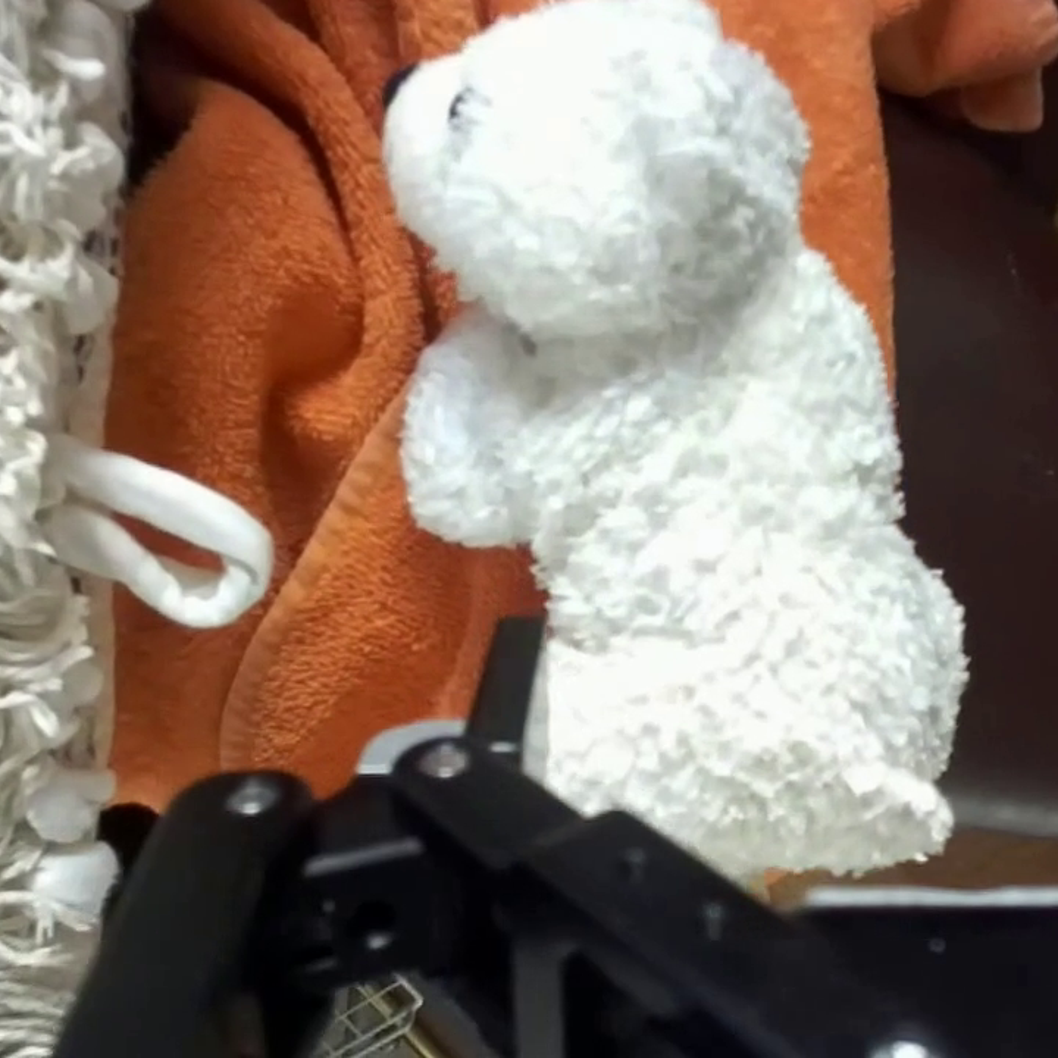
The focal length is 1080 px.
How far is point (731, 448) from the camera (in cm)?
17.9
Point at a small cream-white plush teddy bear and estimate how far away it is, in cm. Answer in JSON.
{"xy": [647, 420], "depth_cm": 18.1}
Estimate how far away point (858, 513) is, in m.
0.18
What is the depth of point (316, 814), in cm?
11.1
